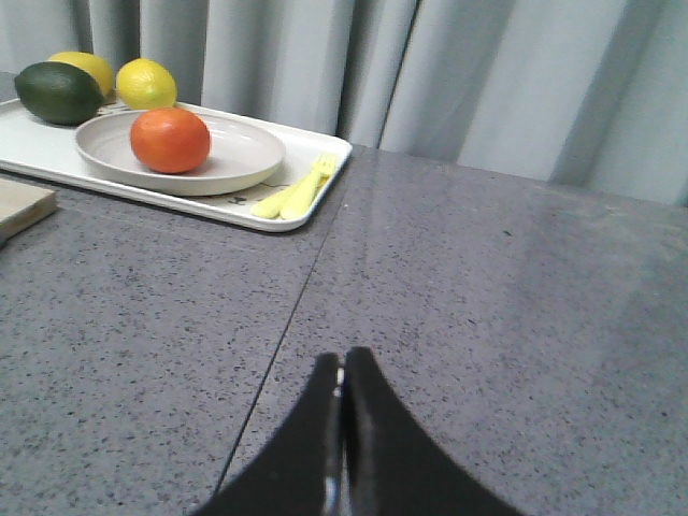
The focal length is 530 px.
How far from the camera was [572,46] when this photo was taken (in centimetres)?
61.9

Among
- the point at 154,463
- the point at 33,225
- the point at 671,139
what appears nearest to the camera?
the point at 154,463

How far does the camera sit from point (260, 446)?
0.258 metres

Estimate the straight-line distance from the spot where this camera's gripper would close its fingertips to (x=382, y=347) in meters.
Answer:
0.224

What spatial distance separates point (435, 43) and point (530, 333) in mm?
402

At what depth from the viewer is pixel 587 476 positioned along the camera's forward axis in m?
0.272

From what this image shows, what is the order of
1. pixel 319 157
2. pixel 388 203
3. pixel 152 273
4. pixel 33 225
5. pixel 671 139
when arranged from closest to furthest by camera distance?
1. pixel 152 273
2. pixel 33 225
3. pixel 388 203
4. pixel 319 157
5. pixel 671 139

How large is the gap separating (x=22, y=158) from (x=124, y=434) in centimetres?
35.7

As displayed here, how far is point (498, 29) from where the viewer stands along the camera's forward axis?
64.4 centimetres

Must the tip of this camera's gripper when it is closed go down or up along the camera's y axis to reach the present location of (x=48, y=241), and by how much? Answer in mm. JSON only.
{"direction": "up", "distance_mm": 35}

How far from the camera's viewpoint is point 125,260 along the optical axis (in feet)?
1.234

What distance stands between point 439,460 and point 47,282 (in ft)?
1.104

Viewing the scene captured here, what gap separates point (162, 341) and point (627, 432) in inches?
10.71

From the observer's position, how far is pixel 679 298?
459 mm

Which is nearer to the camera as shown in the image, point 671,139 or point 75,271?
point 75,271

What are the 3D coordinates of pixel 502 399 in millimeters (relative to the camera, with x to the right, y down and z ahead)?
(95, 90, 313)

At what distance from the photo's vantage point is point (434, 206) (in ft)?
1.826

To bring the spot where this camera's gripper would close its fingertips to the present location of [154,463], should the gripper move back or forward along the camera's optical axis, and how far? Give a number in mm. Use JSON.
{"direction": "forward", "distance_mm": 124}

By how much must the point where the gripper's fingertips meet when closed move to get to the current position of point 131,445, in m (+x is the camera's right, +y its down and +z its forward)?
(-0.100, 0.061, 0.131)

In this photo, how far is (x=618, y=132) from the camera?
67.4 cm

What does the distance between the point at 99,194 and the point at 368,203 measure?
9.83 inches

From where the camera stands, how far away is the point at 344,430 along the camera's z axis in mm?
88

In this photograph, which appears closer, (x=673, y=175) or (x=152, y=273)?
(x=152, y=273)

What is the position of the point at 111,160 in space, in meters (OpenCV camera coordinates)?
(-0.222, -0.082, 0.515)

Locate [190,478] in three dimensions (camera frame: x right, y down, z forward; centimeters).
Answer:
(-6.6, 10.3, 23.7)

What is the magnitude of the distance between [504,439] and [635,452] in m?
0.075

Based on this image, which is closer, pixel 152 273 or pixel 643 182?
pixel 152 273
